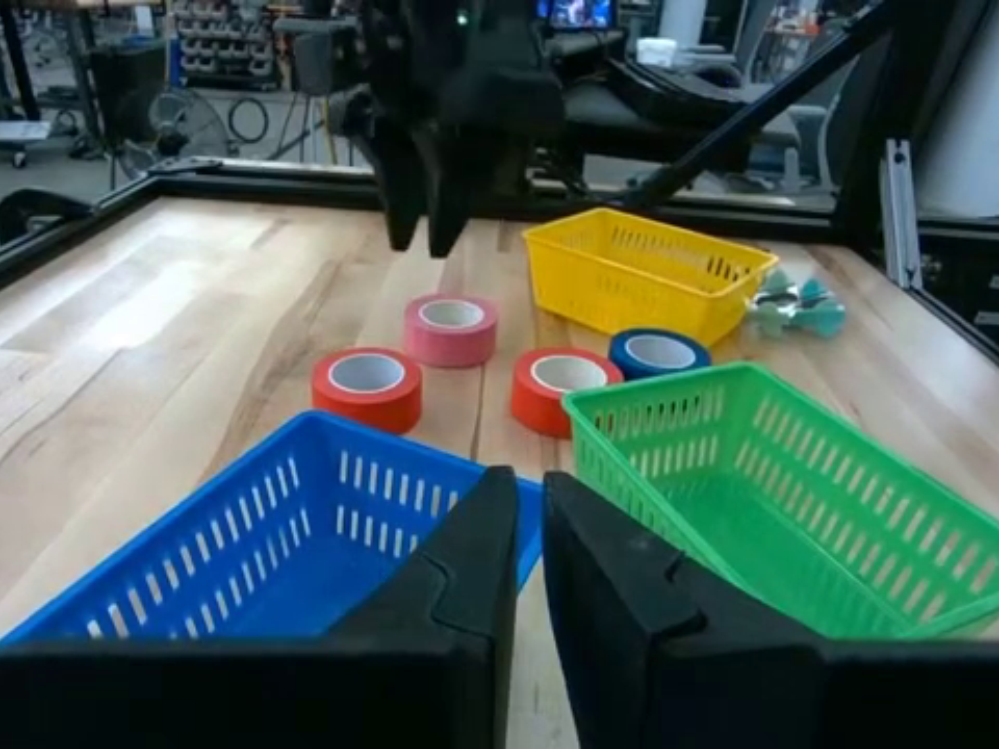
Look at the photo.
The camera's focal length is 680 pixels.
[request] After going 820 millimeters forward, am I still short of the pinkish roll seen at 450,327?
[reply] no
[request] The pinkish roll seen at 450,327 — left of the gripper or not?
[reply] yes
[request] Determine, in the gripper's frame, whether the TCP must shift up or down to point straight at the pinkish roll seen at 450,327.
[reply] down
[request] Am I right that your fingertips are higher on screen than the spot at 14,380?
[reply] no
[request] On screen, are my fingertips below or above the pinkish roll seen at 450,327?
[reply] below
